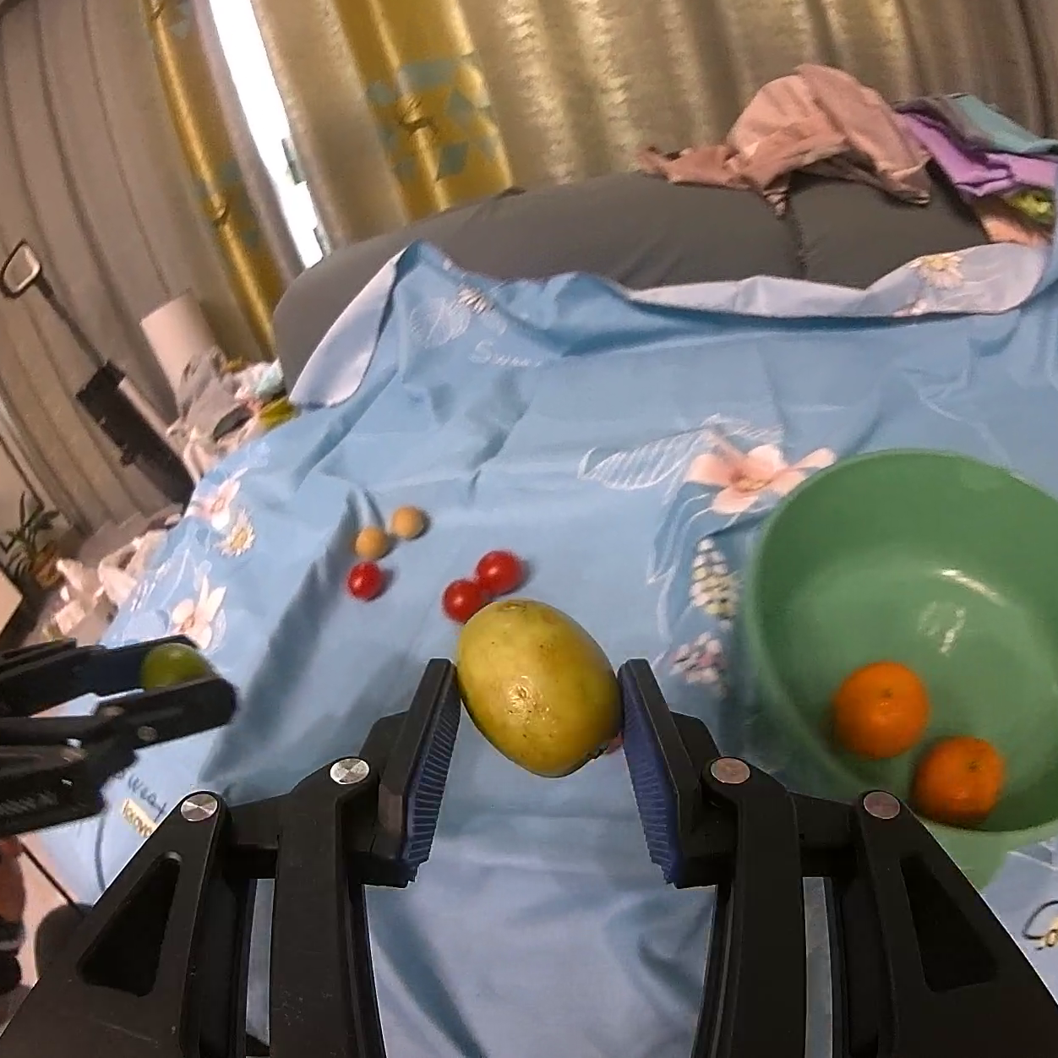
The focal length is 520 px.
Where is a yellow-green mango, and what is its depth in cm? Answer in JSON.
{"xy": [538, 695], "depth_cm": 10.2}
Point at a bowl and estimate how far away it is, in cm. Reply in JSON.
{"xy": [965, 569], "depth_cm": 22.3}
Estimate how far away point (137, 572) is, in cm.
65.5
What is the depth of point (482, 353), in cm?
62.5
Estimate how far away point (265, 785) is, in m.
0.257
